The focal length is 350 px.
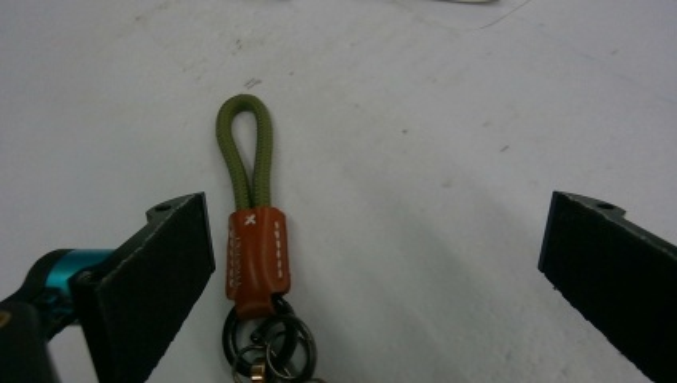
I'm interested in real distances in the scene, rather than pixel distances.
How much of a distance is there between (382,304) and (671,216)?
0.390 feet

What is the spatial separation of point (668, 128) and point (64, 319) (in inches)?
8.80

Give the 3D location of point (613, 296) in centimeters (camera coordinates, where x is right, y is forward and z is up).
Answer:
(5.9, 7.3, -2.2)

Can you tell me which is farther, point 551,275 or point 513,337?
point 513,337

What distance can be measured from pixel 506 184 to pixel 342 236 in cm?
7.3

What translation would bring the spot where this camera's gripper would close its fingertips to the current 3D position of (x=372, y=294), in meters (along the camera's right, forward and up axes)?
(0.004, 0.015, -0.031)

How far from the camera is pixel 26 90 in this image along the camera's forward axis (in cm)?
18.8

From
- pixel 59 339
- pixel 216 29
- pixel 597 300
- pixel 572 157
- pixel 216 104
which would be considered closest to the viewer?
pixel 597 300

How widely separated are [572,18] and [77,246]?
270 millimetres

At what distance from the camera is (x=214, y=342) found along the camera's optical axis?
122 millimetres

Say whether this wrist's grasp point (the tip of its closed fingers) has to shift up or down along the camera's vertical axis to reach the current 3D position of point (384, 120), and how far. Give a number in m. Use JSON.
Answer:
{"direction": "up", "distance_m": 0.040}

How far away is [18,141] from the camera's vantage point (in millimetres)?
172

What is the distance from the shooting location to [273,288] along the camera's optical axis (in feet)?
0.396

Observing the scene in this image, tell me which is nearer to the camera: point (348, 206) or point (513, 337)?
point (513, 337)

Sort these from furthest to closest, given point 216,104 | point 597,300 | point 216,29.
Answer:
point 216,29
point 216,104
point 597,300

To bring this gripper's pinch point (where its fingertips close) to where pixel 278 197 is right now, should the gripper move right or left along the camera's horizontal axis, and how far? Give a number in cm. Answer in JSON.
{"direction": "left", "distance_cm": 3.4}

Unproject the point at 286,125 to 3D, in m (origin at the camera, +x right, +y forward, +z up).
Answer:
(-0.025, 0.166, 0.031)

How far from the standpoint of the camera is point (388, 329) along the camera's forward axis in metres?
0.122

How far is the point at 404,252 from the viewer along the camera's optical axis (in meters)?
0.134

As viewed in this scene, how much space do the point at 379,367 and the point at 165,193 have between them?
0.113 m

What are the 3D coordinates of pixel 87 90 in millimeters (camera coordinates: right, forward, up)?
(-135, 185, 54)

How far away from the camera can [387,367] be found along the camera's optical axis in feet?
0.381

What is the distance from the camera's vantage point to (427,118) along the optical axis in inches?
6.42

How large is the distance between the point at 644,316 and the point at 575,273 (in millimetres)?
17

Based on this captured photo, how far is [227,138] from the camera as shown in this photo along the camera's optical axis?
0.157 m

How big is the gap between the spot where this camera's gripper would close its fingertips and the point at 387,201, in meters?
0.034

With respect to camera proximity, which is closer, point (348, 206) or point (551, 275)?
point (551, 275)
